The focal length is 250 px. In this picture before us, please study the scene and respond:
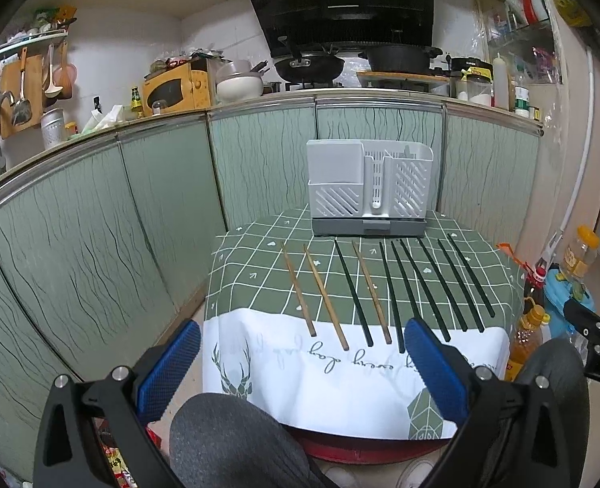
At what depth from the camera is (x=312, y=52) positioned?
2.678ft

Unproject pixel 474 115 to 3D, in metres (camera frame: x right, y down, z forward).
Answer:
(0.589, -0.443, 0.596)

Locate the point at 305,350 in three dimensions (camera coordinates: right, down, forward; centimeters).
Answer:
(0.6, 12.1, 26.2)

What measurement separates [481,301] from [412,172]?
0.846 ft

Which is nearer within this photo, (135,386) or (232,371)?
(135,386)

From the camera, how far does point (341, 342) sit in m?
0.278

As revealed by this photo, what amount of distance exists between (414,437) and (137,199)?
0.820m

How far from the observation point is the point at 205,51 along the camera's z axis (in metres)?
0.889

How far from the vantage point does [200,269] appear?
38.14 inches

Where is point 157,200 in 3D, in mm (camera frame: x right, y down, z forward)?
(-466, -147, 699)

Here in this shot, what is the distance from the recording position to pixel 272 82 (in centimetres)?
108.4

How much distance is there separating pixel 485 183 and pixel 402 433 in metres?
0.882

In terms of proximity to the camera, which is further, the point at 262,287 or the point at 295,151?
the point at 295,151

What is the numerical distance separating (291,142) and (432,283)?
70.5 cm

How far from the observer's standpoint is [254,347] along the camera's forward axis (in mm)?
286

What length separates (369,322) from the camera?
0.987 feet

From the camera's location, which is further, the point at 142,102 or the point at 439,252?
the point at 142,102

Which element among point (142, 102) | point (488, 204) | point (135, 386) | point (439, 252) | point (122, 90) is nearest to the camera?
point (135, 386)

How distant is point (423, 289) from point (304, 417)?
25.4cm

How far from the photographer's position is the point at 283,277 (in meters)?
0.394

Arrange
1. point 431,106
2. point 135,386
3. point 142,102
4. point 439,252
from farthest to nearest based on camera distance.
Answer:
point 142,102 > point 431,106 > point 439,252 > point 135,386

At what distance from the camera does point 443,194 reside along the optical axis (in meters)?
0.776

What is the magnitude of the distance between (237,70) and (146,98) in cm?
68.6
